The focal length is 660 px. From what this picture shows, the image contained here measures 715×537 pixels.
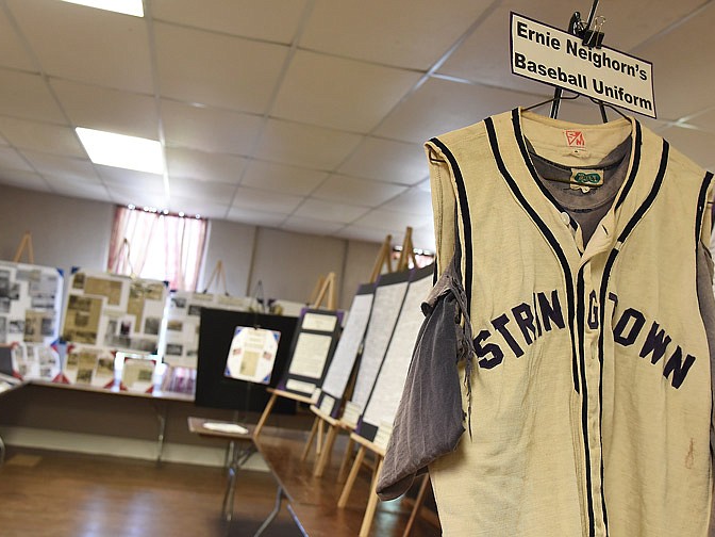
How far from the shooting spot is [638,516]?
114cm

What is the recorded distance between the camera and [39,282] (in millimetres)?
6279

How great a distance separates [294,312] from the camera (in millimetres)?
6827

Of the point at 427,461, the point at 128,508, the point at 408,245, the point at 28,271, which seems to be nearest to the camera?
the point at 427,461

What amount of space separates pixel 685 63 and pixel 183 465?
5.54 metres

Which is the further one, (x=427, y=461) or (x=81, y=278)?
(x=81, y=278)

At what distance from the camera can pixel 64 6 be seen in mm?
2760

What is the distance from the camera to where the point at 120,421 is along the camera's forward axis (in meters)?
6.53

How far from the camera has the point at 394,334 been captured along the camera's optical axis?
2617mm

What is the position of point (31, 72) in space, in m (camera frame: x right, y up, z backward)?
(-1.80, 1.08, -3.55)

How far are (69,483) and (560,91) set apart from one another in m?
5.08

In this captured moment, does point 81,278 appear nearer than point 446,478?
No

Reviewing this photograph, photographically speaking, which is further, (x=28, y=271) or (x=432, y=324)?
(x=28, y=271)

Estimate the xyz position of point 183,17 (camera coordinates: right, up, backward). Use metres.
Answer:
(-0.74, 1.06, -2.75)

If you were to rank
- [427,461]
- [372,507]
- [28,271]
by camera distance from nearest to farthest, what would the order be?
[427,461], [372,507], [28,271]

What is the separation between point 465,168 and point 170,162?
432 centimetres

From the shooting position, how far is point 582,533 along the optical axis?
1050 millimetres

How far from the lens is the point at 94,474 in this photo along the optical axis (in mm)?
5549

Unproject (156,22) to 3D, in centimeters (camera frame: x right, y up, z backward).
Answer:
(-87, 106, -282)

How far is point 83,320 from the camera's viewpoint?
245 inches

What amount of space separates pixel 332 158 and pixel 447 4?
2178 millimetres

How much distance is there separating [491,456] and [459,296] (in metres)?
0.26

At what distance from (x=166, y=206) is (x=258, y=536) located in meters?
4.13
